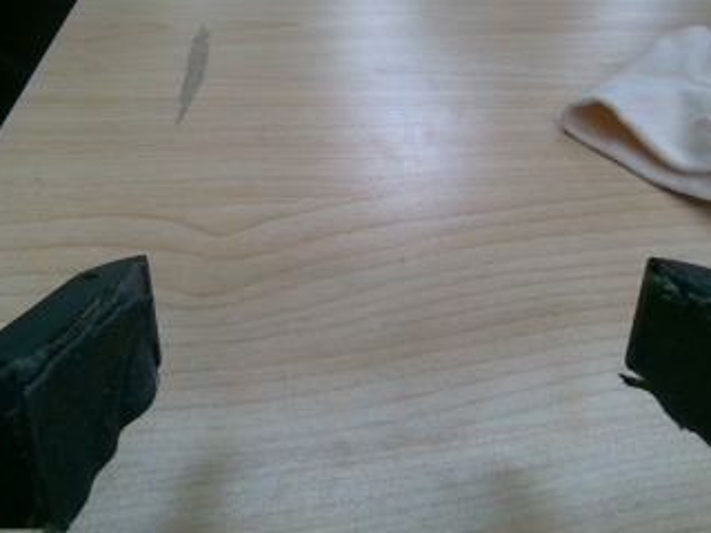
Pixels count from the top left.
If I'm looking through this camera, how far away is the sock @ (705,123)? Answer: 7.1 inches from the camera.
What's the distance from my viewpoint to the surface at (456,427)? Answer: I'd estimate 4.7 inches.
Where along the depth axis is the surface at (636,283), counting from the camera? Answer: It's roughly 6.0 inches from the lens.
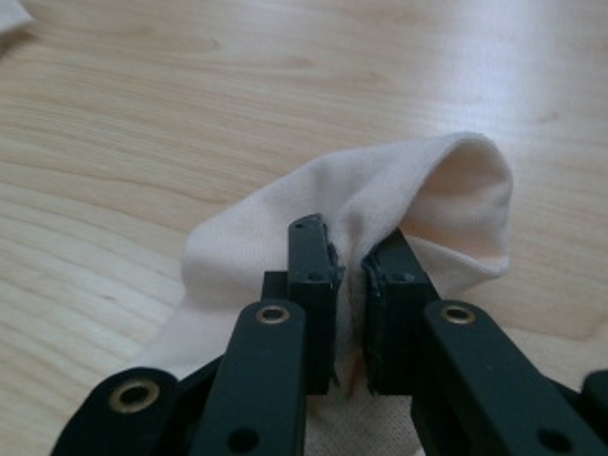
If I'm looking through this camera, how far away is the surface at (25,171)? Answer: 6.4 inches from the camera.
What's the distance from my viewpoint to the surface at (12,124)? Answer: I'd estimate 7.0 inches.
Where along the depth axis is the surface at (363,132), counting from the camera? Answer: It's roughly 6.9 inches from the lens.
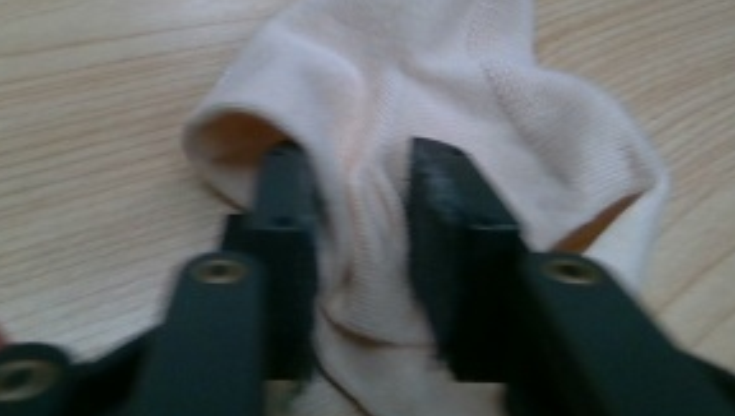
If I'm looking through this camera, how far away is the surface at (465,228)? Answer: 2.8 inches from the camera.
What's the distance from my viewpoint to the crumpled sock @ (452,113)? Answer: I'd estimate 3.9 inches.
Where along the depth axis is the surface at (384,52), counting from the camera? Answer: It's roughly 4.0 inches from the lens.
